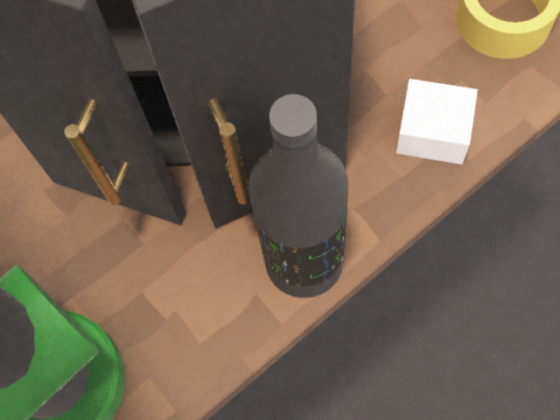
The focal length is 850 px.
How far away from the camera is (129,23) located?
70.2cm

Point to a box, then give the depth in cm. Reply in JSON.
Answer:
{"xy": [437, 122], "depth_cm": 81.3}

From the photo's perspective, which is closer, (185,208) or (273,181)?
(273,181)

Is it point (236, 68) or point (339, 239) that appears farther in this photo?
point (339, 239)

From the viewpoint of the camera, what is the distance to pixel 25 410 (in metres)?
0.64

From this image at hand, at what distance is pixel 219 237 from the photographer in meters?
0.83

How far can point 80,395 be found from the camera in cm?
74.4

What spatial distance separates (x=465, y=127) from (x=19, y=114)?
16.02 inches

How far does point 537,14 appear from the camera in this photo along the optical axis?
0.90m

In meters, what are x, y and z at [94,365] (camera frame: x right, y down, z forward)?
(-0.165, 0.138, 0.757)

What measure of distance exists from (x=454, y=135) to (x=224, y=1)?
0.36 metres

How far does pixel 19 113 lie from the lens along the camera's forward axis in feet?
2.30

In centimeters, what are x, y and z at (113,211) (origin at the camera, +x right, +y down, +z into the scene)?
(-16.6, 0.1, 84.7)

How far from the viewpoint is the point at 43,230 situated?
844 mm

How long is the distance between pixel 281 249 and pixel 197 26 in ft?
0.72

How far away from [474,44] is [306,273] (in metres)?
0.33

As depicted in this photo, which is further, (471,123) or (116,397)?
(471,123)

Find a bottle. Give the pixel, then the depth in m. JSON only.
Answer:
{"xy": [299, 203], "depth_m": 0.610}

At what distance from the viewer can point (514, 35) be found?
84.6cm
